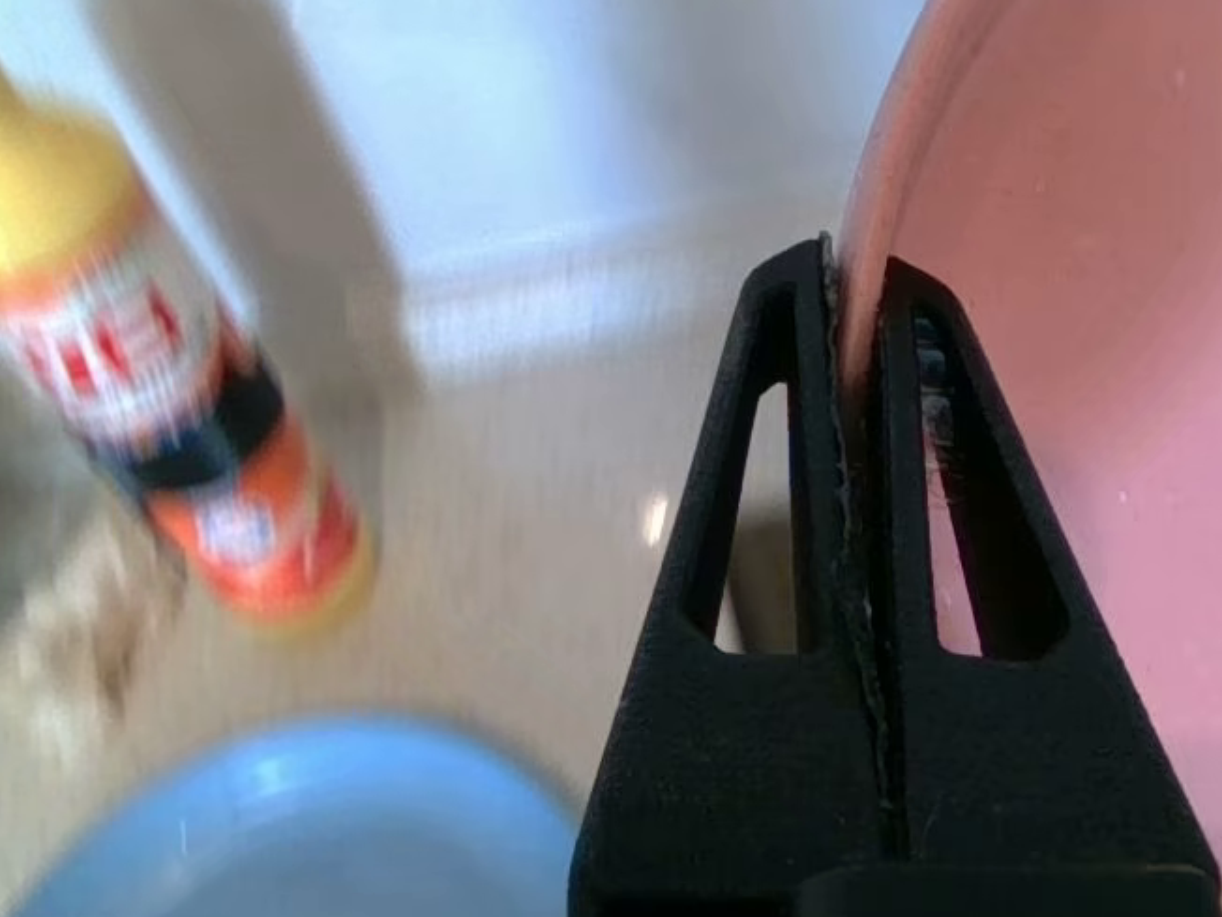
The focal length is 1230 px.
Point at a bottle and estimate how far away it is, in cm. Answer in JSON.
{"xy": [32, 225], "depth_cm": 29.2}
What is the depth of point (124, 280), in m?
0.312
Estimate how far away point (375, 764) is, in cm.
38.6
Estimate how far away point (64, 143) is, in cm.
29.9
